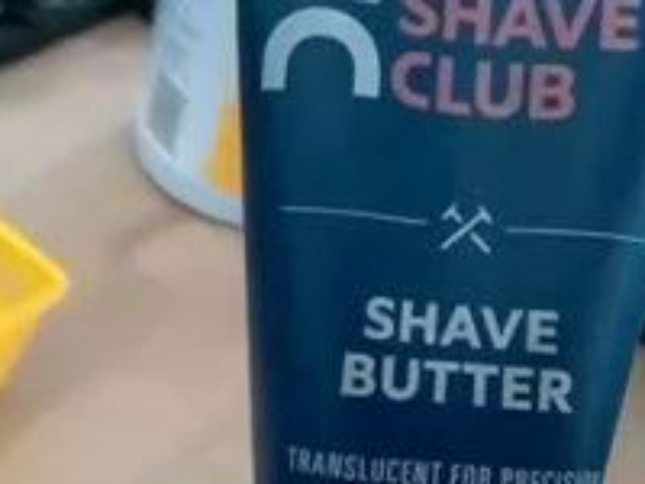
From where this photo was taken, how far away is the flat navy tube at (475, 227)?
76 millimeters
From the camera's point of view, is the spot at pixel (346, 330) more than 200 millimeters away? (yes/no)
no
State how much farther from the camera the spot at pixel (95, 456) is than the spot at pixel (607, 359).
294 millimeters
What's the straight distance from the spot at pixel (95, 456) over to the flat navy tube at (475, 227)?
321 millimeters
What's the camera depth reading for the spot at pixel (524, 4)?
73 millimeters
Estimate depth: the spot at pixel (572, 243).
76 millimeters
